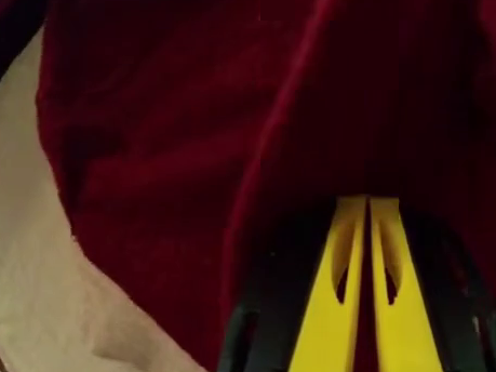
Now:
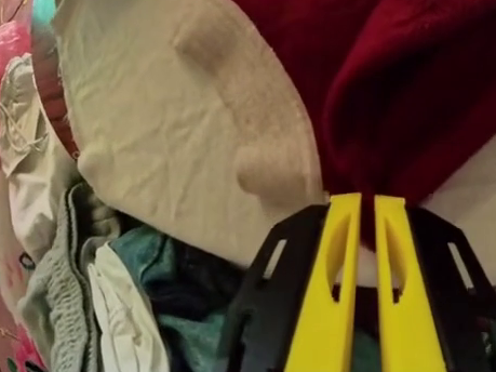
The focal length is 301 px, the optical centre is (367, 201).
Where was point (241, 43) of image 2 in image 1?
[167, 355]
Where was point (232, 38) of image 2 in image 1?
[154, 347]
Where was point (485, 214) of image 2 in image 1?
out of view
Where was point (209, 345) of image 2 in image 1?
out of view
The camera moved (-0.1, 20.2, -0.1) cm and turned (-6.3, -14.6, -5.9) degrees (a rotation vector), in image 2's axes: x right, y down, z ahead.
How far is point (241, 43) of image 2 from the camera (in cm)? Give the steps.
Match in image 1: (167, 355)
Lens distortion: too large to triangulate
Depth by eye ≈ 21.2 cm
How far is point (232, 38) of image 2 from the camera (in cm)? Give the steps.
Match in image 1: (154, 347)
Lens distortion: too large to triangulate
Depth by eye ≈ 21.2 cm
